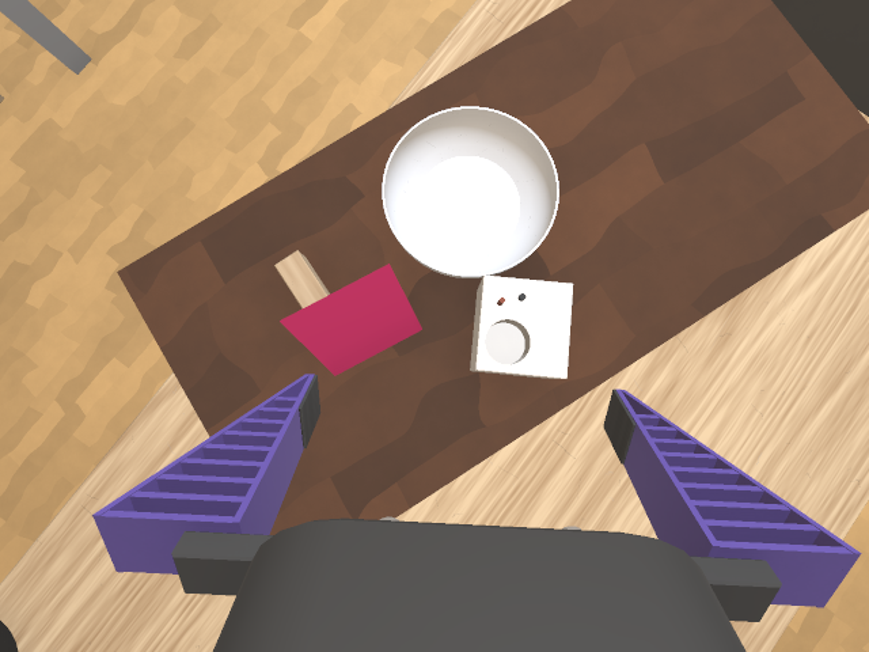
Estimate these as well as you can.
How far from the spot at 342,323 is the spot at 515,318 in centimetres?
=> 14
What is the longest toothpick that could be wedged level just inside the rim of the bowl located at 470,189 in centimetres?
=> 15
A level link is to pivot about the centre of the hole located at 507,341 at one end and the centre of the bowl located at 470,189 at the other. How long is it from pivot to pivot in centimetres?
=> 13
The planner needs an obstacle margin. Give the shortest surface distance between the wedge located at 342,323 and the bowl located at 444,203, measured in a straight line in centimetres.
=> 2
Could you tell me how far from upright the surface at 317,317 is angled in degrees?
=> 27
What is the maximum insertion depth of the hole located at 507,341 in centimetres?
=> 2
